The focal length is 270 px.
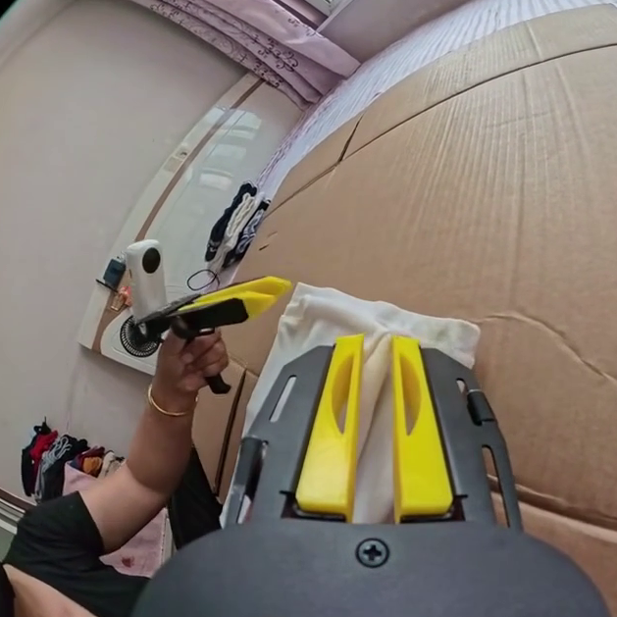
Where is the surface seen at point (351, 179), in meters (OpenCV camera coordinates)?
(0.134, -0.452, 0.913)

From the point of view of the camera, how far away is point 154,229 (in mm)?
2709

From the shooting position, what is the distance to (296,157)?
7.155 ft

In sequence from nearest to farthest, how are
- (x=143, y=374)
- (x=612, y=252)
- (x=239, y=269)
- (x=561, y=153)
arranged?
(x=612, y=252) < (x=561, y=153) < (x=239, y=269) < (x=143, y=374)

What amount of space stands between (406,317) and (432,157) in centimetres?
43.3

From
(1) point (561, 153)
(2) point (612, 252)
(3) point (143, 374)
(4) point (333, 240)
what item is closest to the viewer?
(2) point (612, 252)

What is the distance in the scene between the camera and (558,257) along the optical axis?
233mm

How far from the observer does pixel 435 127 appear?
0.62m

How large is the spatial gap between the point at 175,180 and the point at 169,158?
323 mm

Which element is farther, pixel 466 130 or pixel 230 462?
pixel 230 462

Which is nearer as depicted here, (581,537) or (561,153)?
(581,537)

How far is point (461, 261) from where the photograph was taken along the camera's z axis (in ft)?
1.19

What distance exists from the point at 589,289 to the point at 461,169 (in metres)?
0.37

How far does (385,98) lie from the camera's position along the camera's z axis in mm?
1101

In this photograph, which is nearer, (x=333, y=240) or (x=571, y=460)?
(x=571, y=460)

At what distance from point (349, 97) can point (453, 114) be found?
6.092 feet

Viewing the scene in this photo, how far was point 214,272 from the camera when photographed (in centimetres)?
241.4

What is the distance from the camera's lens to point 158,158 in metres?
2.79

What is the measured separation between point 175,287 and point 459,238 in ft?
9.23

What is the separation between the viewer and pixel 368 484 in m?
0.30

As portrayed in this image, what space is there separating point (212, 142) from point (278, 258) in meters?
2.71

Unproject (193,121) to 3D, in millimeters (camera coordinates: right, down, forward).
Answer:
(-1519, -2288, 2920)

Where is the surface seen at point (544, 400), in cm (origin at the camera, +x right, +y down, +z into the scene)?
(22.9, 8.7, 19.3)
